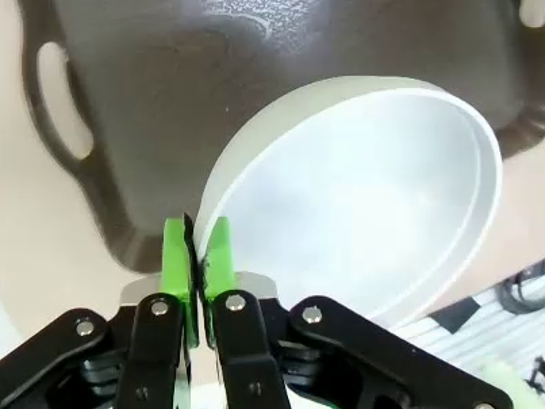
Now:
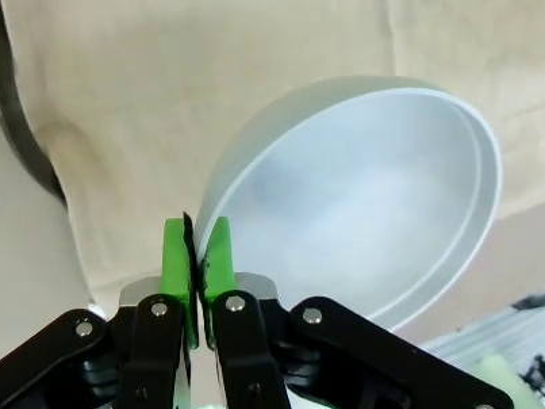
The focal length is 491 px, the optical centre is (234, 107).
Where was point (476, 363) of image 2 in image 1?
[480, 369]
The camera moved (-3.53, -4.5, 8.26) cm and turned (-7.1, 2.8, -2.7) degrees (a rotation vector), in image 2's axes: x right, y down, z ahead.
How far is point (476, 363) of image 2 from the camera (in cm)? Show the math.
Match in image 1: (480, 369)
Lens distortion: too large to triangulate
Estimated depth ≈ 66.0 cm
